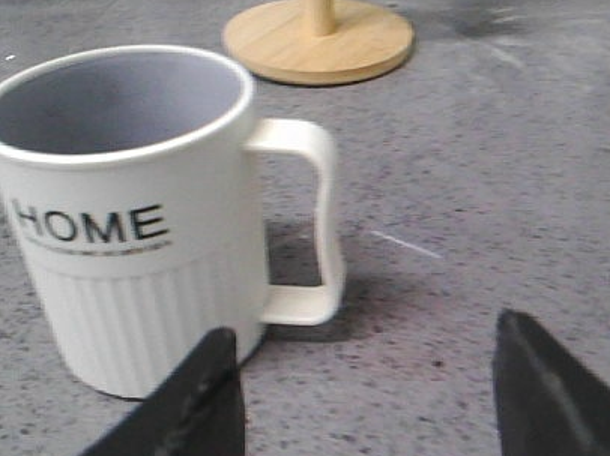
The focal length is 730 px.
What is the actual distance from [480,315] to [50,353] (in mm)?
156

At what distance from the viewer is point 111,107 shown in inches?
10.15

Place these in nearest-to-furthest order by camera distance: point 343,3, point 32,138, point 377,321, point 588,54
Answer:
point 32,138 < point 377,321 < point 588,54 < point 343,3

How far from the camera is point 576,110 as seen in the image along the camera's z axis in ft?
1.32

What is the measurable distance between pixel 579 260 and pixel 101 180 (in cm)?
19.4

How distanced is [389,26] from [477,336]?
28.5 centimetres

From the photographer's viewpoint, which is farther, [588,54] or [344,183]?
[588,54]

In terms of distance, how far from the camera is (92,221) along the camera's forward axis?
0.677ft

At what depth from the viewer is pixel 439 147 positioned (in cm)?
37.6

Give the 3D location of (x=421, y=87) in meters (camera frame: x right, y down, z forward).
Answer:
(0.070, -0.085, 0.435)

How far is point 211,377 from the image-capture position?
0.344 ft

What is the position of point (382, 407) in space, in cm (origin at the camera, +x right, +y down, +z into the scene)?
(2.5, 5.8, 24.3)

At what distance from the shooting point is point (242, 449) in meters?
0.11

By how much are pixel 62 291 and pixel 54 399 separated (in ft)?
0.15

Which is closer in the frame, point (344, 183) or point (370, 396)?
point (370, 396)

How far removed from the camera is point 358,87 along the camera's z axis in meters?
0.44

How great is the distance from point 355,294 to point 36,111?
131mm

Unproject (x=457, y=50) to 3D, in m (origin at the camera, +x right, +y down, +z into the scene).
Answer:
(0.102, -0.119, 0.481)

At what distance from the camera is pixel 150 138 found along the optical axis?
0.872 ft

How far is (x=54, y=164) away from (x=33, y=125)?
0.168 ft

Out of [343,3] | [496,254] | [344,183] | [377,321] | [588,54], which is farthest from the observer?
[343,3]

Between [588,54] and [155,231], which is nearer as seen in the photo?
[155,231]

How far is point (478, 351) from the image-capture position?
0.850ft
